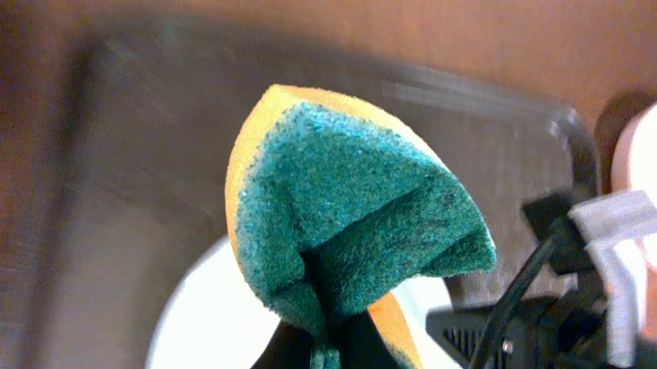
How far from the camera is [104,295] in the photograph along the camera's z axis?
0.183 meters

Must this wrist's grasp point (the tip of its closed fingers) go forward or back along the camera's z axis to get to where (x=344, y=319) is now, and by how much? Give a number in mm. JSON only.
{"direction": "back", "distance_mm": 24}

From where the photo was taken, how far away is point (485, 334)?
0.644 feet

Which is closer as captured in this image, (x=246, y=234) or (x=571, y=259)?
(x=246, y=234)

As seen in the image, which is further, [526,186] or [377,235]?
[526,186]

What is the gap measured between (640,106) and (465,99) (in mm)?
239

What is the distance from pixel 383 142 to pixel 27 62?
226mm

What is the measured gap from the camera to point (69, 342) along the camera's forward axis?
0.577 ft

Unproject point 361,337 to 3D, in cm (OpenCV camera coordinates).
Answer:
(0.6, 2.9, 6.4)

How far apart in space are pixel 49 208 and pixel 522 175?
34.1cm

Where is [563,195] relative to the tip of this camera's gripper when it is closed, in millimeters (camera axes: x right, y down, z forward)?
(116, -29, 68)

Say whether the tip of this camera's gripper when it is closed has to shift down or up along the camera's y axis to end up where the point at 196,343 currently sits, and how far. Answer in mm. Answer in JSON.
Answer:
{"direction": "down", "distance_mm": 59}

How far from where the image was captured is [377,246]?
73mm

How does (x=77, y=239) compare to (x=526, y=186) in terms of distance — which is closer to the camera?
(x=77, y=239)

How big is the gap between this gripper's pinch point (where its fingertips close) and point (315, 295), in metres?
0.021

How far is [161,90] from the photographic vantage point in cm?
20.7

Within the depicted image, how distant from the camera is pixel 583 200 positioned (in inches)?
6.24

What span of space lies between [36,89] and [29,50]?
0.023m

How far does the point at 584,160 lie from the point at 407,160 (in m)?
0.341

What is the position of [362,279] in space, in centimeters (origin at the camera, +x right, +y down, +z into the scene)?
(0.7, 2.1, 7.3)

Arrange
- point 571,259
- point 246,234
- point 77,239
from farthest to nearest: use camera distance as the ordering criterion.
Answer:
point 77,239 > point 571,259 > point 246,234

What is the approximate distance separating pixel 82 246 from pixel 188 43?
137 millimetres

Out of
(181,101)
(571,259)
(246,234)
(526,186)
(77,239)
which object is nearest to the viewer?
(246,234)

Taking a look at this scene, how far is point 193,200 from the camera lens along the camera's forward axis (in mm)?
205

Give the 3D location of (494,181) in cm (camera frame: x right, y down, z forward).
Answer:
(13.9, -0.3, 28.0)

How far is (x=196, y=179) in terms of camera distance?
20.7 cm

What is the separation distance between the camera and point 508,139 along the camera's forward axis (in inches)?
11.46
